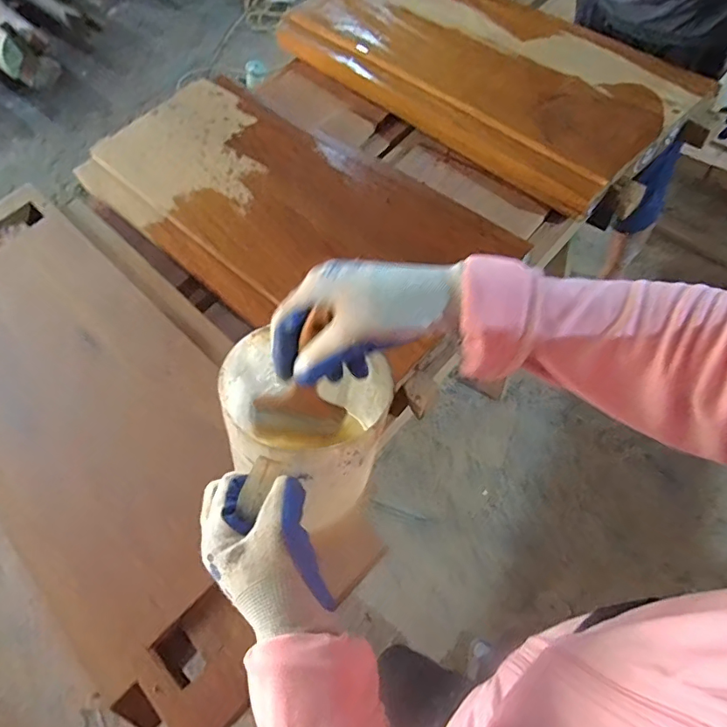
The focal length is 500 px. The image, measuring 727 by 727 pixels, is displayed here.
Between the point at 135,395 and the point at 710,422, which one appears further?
the point at 135,395

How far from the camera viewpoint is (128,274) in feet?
2.742

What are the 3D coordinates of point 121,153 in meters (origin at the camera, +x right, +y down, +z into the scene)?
(-0.474, -0.413, 0.984)

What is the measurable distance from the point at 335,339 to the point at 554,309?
0.478 feet

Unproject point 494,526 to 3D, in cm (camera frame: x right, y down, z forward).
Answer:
(34.5, 43.0, 132.5)

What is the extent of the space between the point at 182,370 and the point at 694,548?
1289 millimetres

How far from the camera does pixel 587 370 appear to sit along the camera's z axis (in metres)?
0.329

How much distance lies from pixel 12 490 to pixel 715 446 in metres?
0.785

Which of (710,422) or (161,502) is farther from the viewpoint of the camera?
(161,502)

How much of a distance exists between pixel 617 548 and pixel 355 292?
4.170 ft

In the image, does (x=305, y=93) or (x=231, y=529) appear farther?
(x=305, y=93)

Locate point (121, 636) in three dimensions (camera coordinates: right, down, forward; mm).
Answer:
(-273, 308, 566)

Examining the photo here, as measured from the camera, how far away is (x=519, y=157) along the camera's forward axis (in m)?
0.881

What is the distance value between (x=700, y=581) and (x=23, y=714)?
1732 mm

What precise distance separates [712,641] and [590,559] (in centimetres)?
116.9

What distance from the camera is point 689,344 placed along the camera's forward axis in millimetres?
308

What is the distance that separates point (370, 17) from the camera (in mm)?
1111

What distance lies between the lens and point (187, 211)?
0.892 metres

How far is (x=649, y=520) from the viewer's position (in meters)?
1.296

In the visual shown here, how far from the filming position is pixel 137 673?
1.818 feet

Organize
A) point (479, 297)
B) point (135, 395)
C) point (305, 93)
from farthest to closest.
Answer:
1. point (305, 93)
2. point (135, 395)
3. point (479, 297)

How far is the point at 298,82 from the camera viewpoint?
43.75 inches

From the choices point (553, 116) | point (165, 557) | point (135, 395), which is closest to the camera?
point (165, 557)
